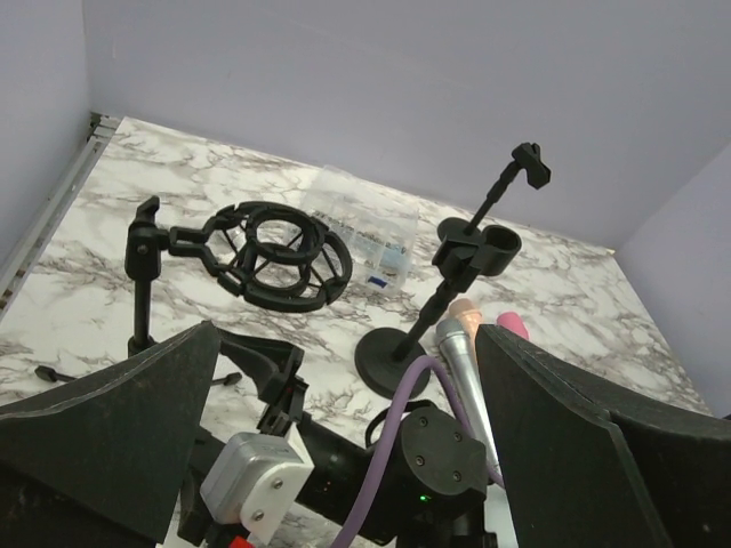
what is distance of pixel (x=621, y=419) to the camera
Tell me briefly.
Close to 0.071 metres.

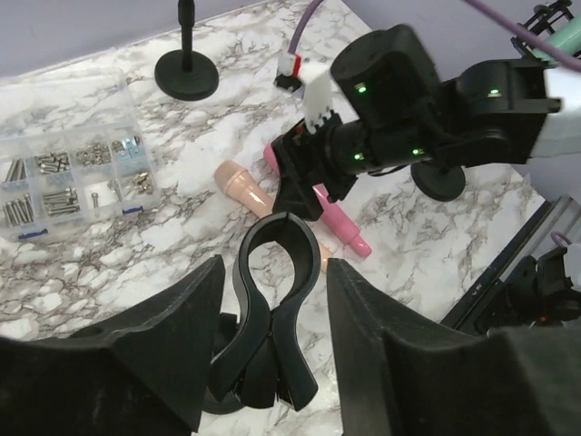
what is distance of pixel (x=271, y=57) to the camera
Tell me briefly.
Close to 0.706 metres.

